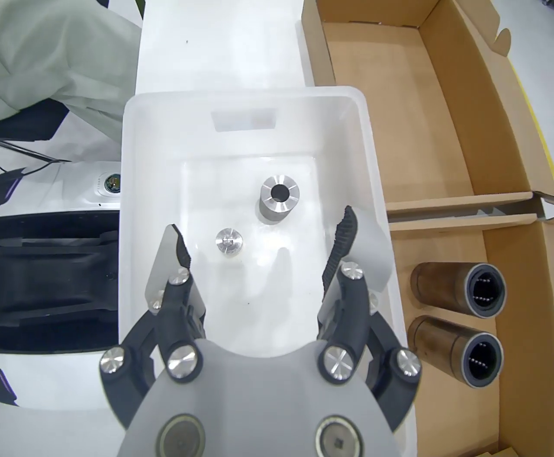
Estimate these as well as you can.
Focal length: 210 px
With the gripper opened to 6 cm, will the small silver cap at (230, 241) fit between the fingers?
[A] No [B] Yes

B

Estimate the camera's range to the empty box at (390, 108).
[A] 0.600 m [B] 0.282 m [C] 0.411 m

B

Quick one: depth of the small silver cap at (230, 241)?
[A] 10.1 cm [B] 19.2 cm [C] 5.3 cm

B

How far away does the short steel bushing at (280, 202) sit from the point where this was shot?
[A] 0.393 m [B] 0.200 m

B

